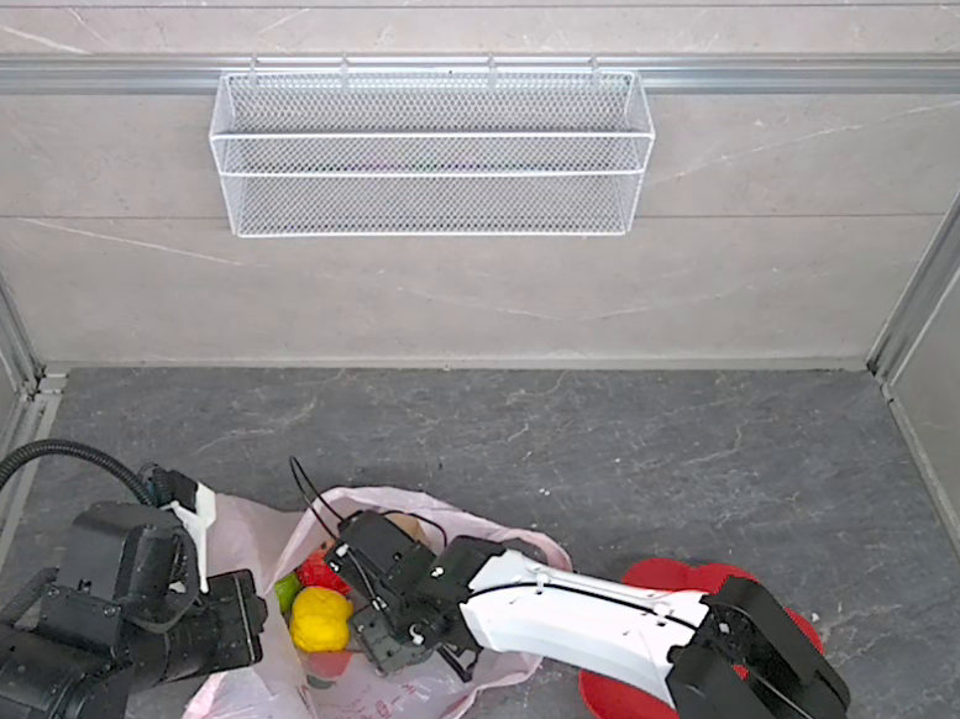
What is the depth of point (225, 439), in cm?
115.8
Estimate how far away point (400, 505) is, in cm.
83.8
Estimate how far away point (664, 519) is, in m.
1.076
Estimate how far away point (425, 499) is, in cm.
84.3
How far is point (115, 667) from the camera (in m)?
0.507
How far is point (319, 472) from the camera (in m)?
1.126
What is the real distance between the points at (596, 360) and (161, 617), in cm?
84.2
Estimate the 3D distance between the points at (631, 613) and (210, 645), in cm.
28.6
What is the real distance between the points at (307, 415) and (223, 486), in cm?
15.0
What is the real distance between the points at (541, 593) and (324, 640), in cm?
36.7
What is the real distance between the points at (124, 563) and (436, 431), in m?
0.677
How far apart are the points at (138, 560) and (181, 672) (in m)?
0.109
